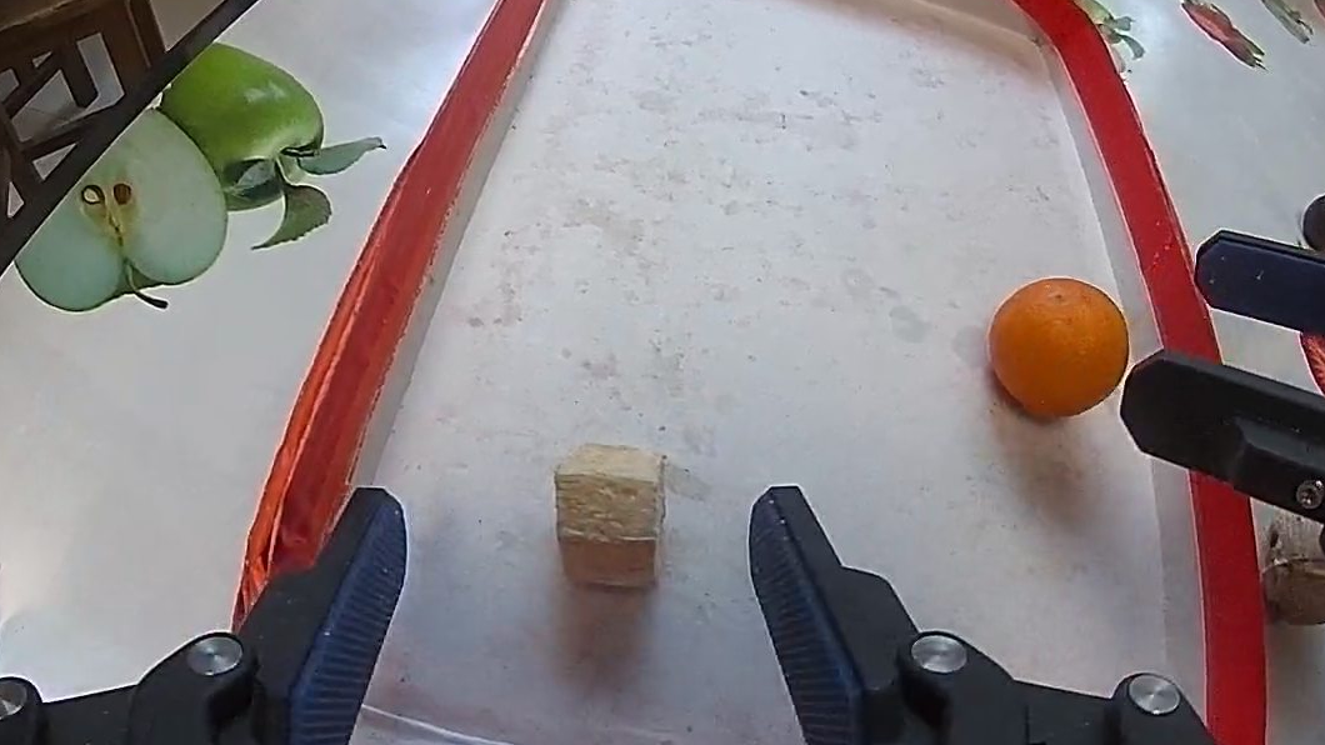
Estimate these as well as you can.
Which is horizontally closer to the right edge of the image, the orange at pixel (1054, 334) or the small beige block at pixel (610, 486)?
The orange
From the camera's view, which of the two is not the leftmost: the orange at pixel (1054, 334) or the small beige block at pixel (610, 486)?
The orange
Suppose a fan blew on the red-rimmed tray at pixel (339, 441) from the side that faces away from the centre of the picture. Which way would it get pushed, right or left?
Right
